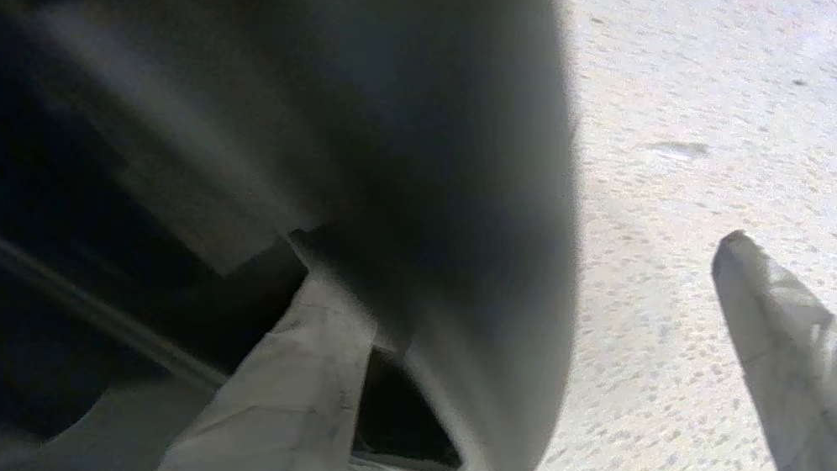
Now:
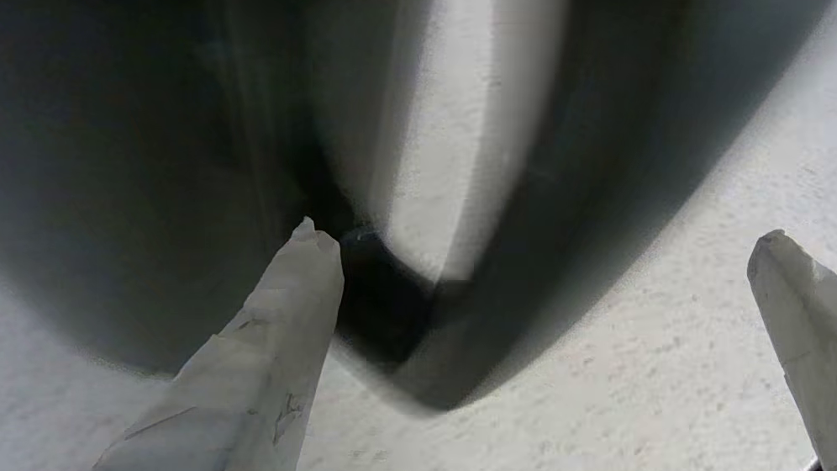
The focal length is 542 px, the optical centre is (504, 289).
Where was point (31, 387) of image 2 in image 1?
out of view
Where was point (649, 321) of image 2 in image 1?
[600, 470]
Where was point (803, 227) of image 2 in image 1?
out of view
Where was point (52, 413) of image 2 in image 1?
out of view
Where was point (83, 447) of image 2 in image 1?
out of view
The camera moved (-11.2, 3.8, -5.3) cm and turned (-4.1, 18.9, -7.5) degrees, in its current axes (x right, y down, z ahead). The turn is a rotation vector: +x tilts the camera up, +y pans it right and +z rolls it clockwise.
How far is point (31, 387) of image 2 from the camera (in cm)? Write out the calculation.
Same point in image 1: out of view, so can't triangulate
Depth ~ 17.6 cm
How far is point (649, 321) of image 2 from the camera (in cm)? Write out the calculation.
Same point in image 1: (600, 470)
Lens distortion: small
With the camera's turn undone = (600, 470) rotated by (4.1, -18.9, 7.5) degrees = (398, 427)
Shift in x = 398 - 649 = -251 px
Pixels from centre = 398 - 504 = -106 px
Depth = (focal length * move right - pixels from centre * move ahead) / shift = (542 * (-11.2) - (-106) * (-5.3)) / (-251) = (-6070.4 - 561.8) / (-251) = -6632.2 / (-251) = 26.4 cm
